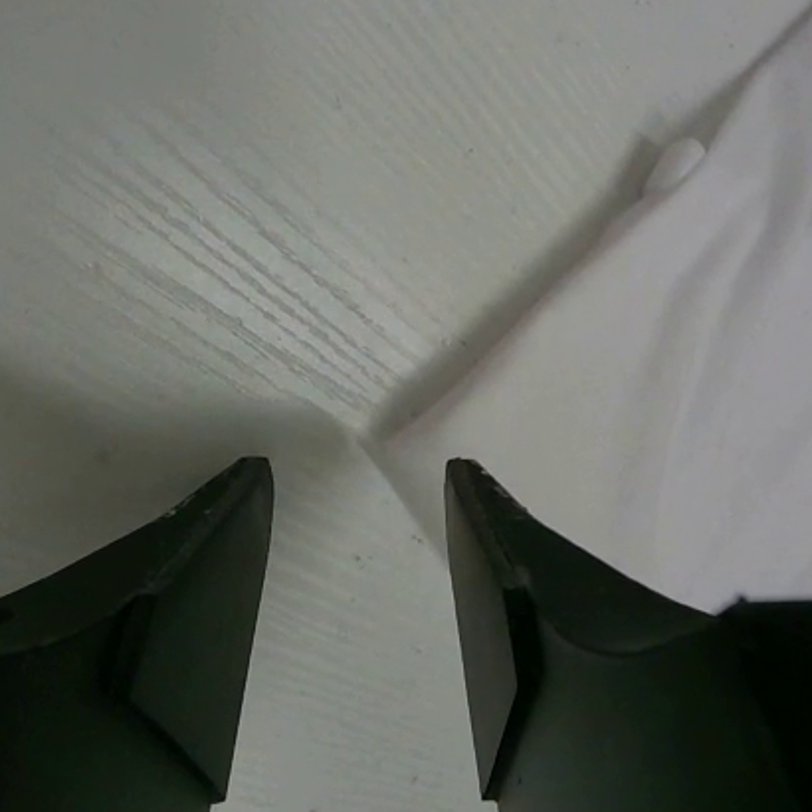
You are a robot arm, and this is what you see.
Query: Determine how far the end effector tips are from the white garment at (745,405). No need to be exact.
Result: 15 centimeters
